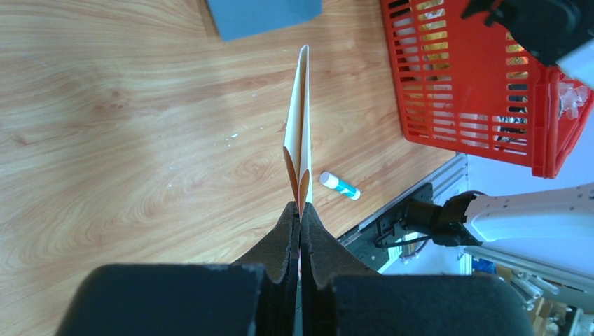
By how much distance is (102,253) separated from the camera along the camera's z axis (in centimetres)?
28.1

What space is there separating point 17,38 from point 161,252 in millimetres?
217

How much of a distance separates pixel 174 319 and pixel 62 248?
1.006ft

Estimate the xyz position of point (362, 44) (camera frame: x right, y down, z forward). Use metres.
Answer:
(0.096, -0.201, 0.480)

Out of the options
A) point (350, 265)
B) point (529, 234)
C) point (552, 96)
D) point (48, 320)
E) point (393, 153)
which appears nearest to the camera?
point (350, 265)

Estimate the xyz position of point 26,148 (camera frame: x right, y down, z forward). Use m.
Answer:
(-0.219, -0.018, 0.237)

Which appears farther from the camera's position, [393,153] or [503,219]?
[393,153]

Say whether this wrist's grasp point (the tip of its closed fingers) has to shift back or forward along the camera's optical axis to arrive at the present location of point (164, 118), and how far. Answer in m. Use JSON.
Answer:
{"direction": "forward", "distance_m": 0.152}

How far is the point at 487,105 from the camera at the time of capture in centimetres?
42.9

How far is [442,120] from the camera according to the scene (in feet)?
1.640

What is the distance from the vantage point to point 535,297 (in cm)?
216.1

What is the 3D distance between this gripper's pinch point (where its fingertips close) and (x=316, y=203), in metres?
0.314

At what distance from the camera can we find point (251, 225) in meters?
0.387

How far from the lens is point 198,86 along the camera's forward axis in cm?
32.0

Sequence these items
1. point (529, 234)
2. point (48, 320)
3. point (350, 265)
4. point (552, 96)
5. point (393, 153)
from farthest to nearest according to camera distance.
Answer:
point (393, 153) > point (529, 234) > point (552, 96) > point (48, 320) > point (350, 265)

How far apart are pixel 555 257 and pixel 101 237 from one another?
0.928 metres

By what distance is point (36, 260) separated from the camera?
25.0cm

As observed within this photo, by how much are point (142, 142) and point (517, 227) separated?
49.5 centimetres

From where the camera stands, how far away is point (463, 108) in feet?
1.510

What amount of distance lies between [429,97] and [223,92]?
339 millimetres

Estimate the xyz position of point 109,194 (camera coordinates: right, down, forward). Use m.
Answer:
(-0.179, 0.022, 0.279)

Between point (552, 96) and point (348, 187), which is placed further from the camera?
point (348, 187)

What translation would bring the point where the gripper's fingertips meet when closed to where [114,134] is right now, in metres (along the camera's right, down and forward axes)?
(-0.171, -0.051, 0.126)

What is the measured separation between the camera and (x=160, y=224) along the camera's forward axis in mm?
313

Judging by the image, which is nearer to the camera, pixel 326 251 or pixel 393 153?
pixel 326 251

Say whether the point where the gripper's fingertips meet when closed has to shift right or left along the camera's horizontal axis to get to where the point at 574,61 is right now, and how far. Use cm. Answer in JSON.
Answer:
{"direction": "right", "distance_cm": 21.6}

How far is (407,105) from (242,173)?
13.21 inches
